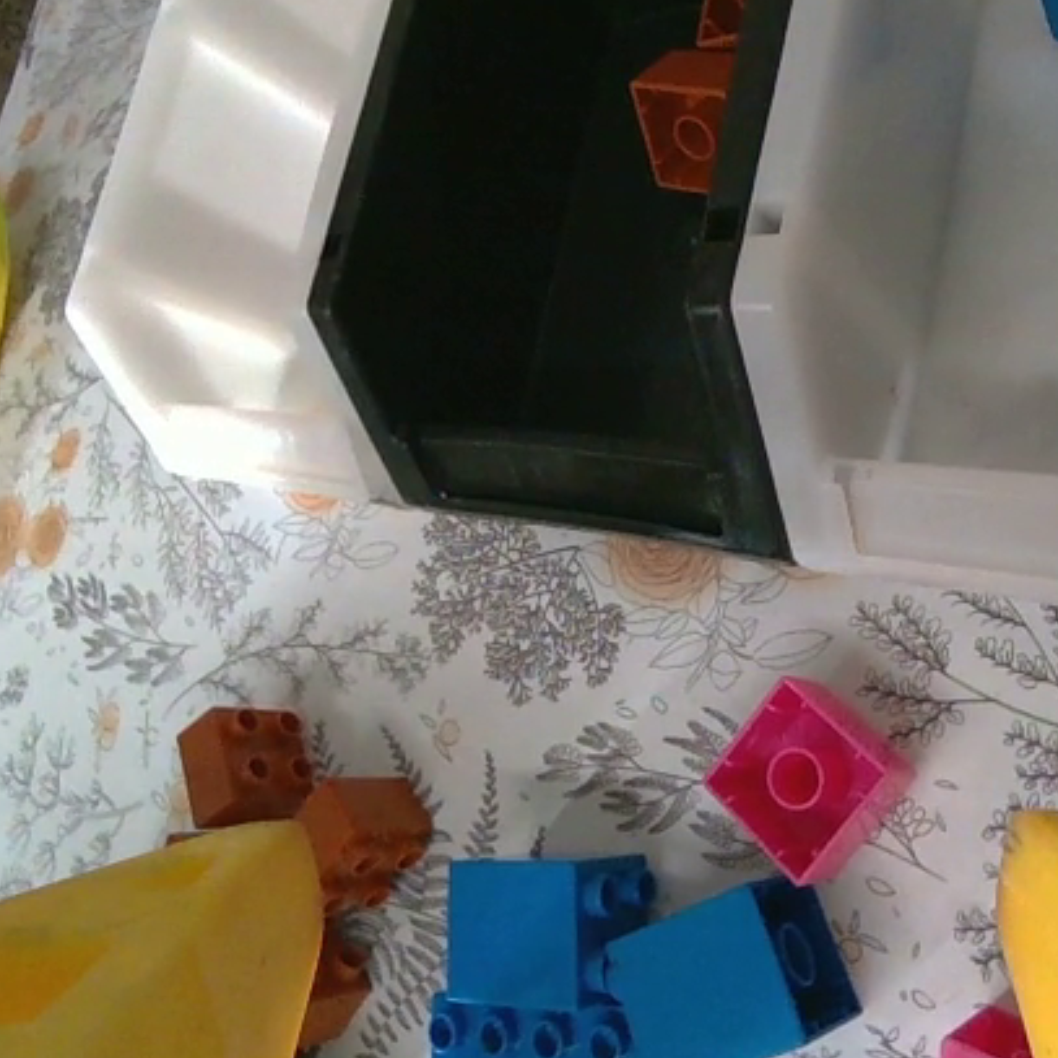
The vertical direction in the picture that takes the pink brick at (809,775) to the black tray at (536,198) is up.
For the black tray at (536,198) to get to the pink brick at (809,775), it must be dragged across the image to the right.
